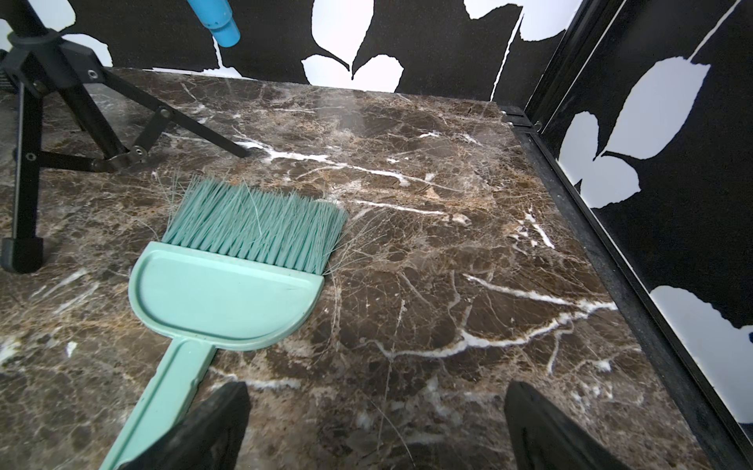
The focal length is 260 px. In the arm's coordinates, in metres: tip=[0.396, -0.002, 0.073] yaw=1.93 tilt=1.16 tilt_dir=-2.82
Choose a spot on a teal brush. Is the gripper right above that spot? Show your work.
Teal brush: pixel (226, 284)
Going straight down, the gripper lands at: (364, 420)
Offset right in the image ≈ -0.095 m
Offset up in the image ≈ 0.069 m
Image right, in the arm's axes = (cos(yaw), sin(yaw)) = (cos(1.93), sin(1.93)) = (-0.352, 0.936)
Image up, in the arm's axes = (-sin(yaw), cos(yaw)) = (-0.936, -0.352)
Move = offset right × image right + offset up × image up = -0.095 × (-0.352, 0.936) + 0.069 × (-0.936, -0.352) = (-0.031, -0.113) m
New position = tip + move = (0.396, -0.002) + (-0.031, -0.113) = (0.365, -0.115) m
Distance to move = √((-0.031)² + (-0.113)²) = 0.117 m
Lined up (within 0.02 m)? 0.117 ≥ 0.02, so no
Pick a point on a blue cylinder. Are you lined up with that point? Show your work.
Blue cylinder: pixel (220, 26)
Going straight down, the gripper lands at: (364, 420)
Offset right in the image ≈ -0.151 m
Offset up in the image ≈ 0.283 m
Image right, in the arm's axes = (cos(yaw), sin(yaw)) = (cos(1.93), sin(1.93)) = (-0.352, 0.936)
Image up, in the arm's axes = (-sin(yaw), cos(yaw)) = (-0.936, -0.352)
Move = offset right × image right + offset up × image up = -0.151 × (-0.352, 0.936) + 0.283 × (-0.936, -0.352) = (-0.212, -0.241) m
New position = tip + move = (0.396, -0.002) + (-0.212, -0.241) = (0.184, -0.243) m
Distance to move = √((-0.212)² + (-0.241)²) = 0.321 m
Lined up (within 0.02 m)? 0.321 ≥ 0.02, so no
